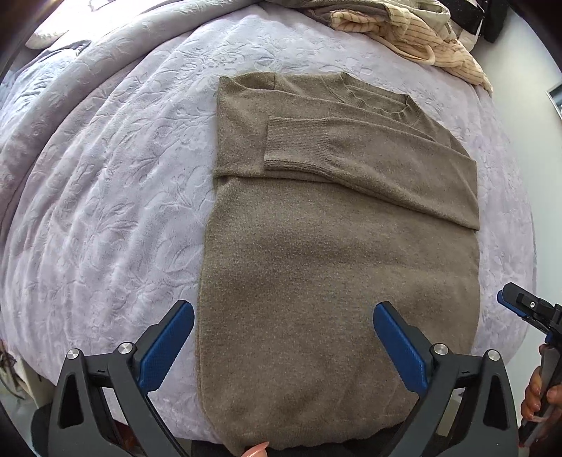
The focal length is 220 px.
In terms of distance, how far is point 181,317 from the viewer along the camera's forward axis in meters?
0.10

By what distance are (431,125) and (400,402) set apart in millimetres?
439

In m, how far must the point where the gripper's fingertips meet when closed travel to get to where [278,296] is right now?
0.08

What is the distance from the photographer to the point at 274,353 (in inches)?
7.57

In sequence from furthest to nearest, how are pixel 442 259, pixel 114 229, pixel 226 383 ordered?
pixel 442 259 → pixel 114 229 → pixel 226 383

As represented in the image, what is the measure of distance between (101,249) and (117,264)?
3.5 centimetres

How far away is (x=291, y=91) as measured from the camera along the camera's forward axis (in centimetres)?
25.8

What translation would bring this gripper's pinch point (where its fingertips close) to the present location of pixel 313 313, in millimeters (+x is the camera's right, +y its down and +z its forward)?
(31, 38, 72)

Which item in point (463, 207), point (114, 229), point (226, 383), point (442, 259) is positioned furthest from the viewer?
point (463, 207)

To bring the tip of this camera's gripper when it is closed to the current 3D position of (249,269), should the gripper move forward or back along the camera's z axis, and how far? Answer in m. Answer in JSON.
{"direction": "forward", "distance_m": 0.075}

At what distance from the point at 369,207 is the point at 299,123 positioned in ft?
0.44

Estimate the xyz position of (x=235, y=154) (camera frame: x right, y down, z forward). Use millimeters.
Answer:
(-53, -96, 228)

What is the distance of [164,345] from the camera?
7.5cm

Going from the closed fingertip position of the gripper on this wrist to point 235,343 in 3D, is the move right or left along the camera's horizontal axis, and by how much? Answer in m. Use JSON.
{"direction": "left", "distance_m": 0.046}

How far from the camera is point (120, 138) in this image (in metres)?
0.22

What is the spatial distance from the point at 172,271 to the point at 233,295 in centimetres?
7.0

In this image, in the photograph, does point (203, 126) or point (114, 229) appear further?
point (203, 126)

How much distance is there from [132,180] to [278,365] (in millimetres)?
270

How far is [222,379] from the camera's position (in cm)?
18.0

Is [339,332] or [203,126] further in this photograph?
[203,126]

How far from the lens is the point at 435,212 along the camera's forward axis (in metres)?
0.24

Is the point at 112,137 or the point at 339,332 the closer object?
the point at 339,332

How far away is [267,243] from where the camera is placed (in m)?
0.21

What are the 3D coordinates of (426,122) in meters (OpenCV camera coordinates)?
(0.255, -0.204, 0.277)

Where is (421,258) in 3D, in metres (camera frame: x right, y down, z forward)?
(0.175, 0.025, 0.231)

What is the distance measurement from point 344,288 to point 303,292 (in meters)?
0.04

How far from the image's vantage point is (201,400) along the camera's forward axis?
16.9 centimetres
